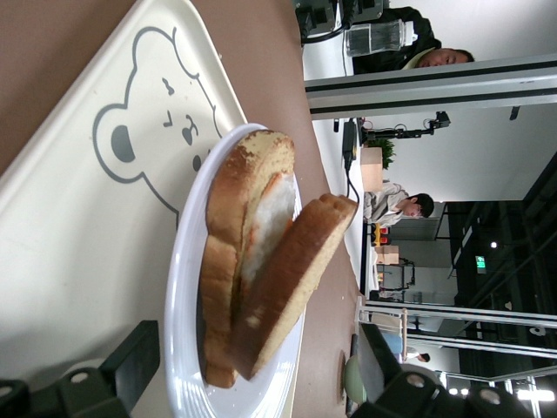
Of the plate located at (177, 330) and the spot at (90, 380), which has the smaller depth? the spot at (90, 380)
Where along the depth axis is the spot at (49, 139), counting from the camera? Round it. 12 cm
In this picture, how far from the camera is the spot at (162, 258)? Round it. 18 cm
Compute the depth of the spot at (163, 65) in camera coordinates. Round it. 18 cm
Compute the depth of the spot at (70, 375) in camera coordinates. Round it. 11 cm
